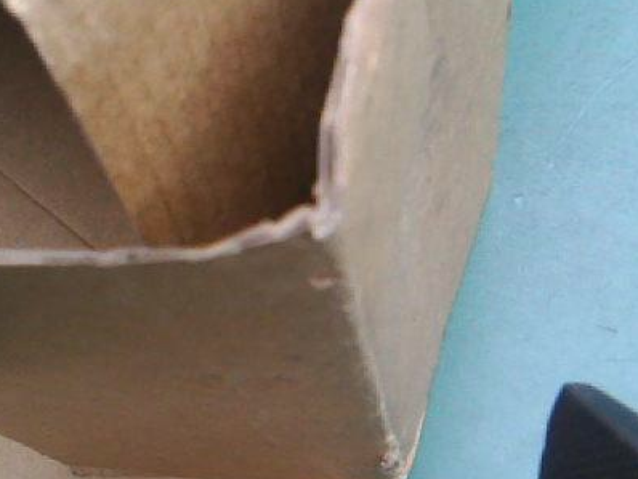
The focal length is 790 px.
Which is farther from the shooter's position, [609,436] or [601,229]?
[601,229]

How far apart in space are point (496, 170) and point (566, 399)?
0.162m

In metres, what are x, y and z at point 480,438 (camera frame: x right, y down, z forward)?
(0.046, 0.058, 0.237)

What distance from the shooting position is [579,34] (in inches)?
11.37

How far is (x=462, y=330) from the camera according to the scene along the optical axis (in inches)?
9.88

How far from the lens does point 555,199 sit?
10.44 inches

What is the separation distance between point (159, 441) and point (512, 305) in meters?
0.123

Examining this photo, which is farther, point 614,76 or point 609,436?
point 614,76

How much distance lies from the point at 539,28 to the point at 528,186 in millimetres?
64

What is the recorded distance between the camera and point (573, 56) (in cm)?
28.6

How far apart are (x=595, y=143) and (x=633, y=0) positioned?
60 mm

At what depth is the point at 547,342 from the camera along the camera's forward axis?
24.7 centimetres

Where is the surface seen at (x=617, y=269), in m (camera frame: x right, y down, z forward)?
(0.091, 0.009, 0.253)

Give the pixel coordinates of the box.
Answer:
(215, 343)

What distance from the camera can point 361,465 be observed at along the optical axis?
0.187m

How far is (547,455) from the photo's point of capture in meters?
0.126

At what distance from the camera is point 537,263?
257mm

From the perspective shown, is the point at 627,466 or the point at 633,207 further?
the point at 633,207
